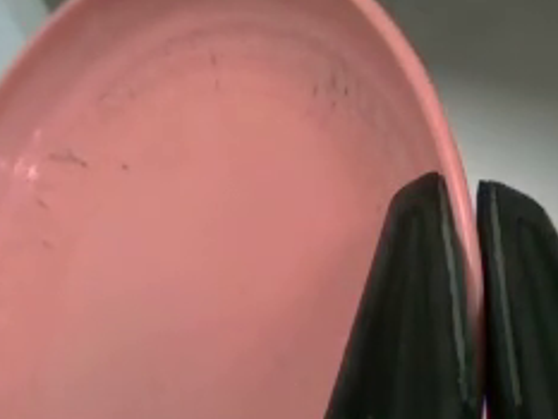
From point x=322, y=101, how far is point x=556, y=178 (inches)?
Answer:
9.2 inches
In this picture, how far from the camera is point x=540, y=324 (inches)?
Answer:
3.6 inches
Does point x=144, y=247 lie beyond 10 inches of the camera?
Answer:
No
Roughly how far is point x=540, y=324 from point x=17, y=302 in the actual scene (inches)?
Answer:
5.8 inches
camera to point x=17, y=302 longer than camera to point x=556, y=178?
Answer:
No
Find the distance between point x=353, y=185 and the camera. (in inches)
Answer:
5.6 inches
